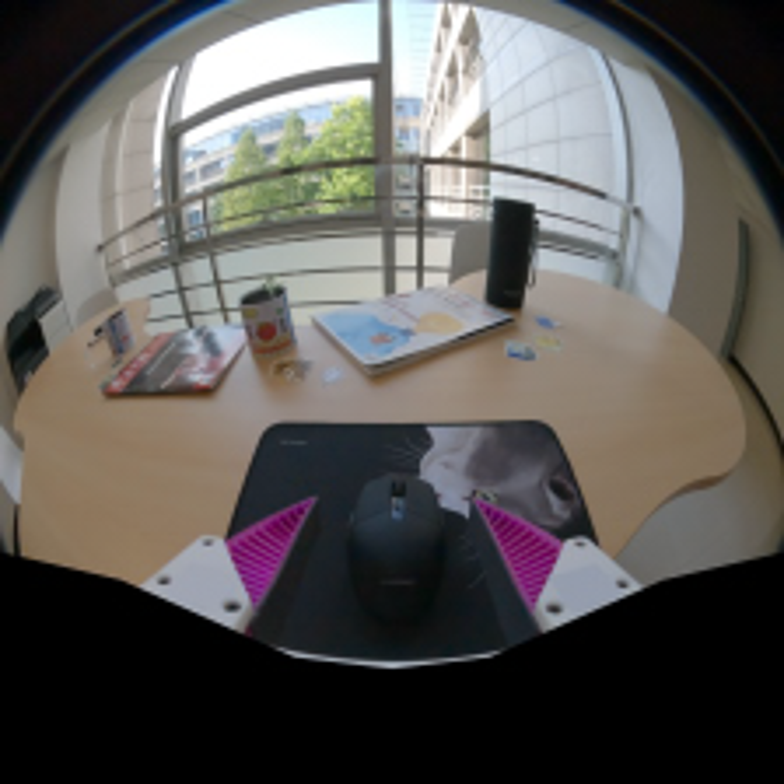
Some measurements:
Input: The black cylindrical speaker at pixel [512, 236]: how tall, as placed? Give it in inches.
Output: In this pose, the height of the black cylindrical speaker at pixel [512, 236] is 7.8 inches.
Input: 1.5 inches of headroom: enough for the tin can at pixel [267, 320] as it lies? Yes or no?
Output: No.
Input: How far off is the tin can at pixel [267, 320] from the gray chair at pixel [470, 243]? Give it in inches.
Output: In the real scene, the gray chair at pixel [470, 243] and the tin can at pixel [267, 320] are separated by 41.0 inches, point to point.
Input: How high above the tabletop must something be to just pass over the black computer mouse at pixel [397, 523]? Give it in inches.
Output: The top of the black computer mouse at pixel [397, 523] is 1.7 inches above the tabletop.
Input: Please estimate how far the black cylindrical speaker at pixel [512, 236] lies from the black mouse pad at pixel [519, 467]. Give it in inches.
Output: The segment joining the black cylindrical speaker at pixel [512, 236] and the black mouse pad at pixel [519, 467] has a length of 16.0 inches.
